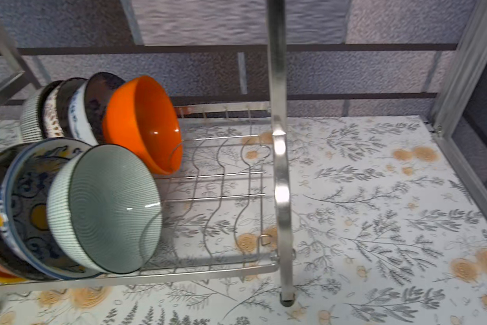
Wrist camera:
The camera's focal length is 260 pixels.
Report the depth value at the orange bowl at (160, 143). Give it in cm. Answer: Around 36.1 cm.
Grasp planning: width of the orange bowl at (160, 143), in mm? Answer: Around 105 mm.
